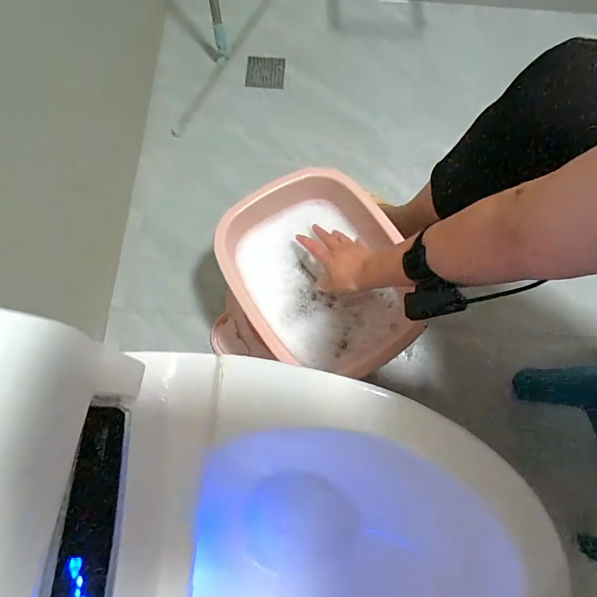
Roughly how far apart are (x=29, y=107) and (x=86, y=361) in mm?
1109

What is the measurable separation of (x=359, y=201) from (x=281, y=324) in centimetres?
25.8

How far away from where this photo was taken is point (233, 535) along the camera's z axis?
21.20 inches

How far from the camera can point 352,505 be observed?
22.36 inches

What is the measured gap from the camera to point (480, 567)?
0.504 meters

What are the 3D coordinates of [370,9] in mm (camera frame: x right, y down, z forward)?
(198, -798, 1115)

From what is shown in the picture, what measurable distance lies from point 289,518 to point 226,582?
0.108m

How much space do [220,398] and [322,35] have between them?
1.023m

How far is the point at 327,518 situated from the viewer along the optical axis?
1.842 ft

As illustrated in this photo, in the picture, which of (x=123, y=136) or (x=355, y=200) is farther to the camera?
(x=123, y=136)

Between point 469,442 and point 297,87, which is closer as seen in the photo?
point 469,442

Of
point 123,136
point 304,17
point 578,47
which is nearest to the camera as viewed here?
point 578,47

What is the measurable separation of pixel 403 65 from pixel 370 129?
0.187m

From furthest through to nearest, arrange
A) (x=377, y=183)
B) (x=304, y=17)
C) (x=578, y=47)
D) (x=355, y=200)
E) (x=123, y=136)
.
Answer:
1. (x=123, y=136)
2. (x=304, y=17)
3. (x=377, y=183)
4. (x=355, y=200)
5. (x=578, y=47)

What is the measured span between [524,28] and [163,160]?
1020 millimetres

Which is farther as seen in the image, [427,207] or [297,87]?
[297,87]

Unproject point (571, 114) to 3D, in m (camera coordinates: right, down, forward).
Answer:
(0.335, -0.226, 0.496)

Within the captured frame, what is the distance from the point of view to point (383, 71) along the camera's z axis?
1.021 metres

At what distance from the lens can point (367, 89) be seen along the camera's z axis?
1025mm

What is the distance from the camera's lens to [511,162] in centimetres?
57.4

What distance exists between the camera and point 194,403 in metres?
0.412

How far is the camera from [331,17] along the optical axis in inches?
43.53

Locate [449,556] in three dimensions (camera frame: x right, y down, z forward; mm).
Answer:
(195, 332, 520)
